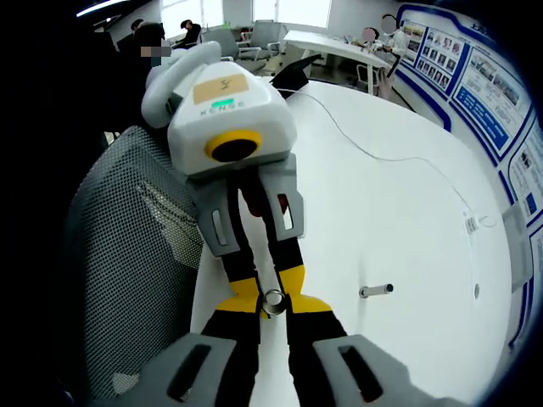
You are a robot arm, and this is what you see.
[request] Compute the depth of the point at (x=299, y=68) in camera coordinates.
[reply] About 15.9 inches
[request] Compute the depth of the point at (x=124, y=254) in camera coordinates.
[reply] About 5.6 inches
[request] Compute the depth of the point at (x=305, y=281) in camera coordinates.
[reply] About 8.2 inches
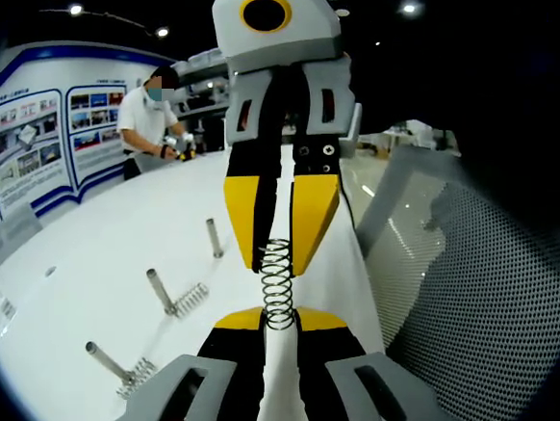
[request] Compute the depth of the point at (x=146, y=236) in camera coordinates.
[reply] About 13.9 inches
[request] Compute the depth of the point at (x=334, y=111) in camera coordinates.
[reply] About 3.8 inches
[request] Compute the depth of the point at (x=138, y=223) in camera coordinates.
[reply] About 16.1 inches
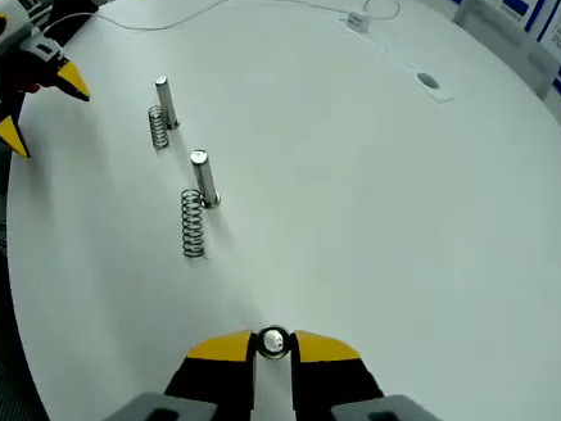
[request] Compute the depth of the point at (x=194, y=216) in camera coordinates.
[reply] About 8.1 inches
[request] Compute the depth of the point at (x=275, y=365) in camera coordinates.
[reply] About 6.4 inches
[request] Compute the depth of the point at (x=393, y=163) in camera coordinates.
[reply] About 10.0 inches
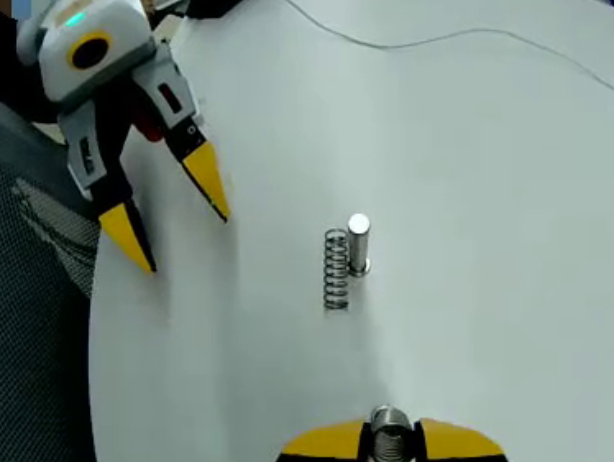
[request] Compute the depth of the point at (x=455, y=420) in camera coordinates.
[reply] About 6.8 inches
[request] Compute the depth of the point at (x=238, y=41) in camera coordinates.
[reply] About 15.4 inches
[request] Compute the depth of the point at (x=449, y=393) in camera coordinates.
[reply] About 7.2 inches
